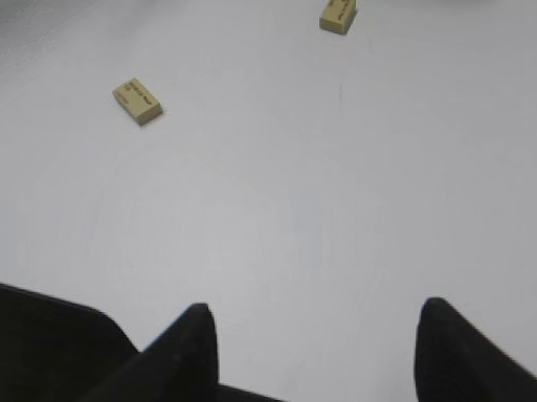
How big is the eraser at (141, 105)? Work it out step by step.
Actual span: about 3.3 cm
Edges: (123, 85), (152, 117)
Span in pixels = sqrt((152 - 123)^2 + (117 - 85)^2) = 43 px
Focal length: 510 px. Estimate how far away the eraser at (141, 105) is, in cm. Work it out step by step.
Depth = focal length * actual span / span in pixels = 510 * 3.3 / 43 = 39.1 cm
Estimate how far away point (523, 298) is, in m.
0.334
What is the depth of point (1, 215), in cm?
34.8
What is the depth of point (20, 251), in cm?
33.7
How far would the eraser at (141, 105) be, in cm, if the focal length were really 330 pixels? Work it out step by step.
Depth = focal length * actual span / span in pixels = 330 * 3.3 / 43 = 25.3 cm
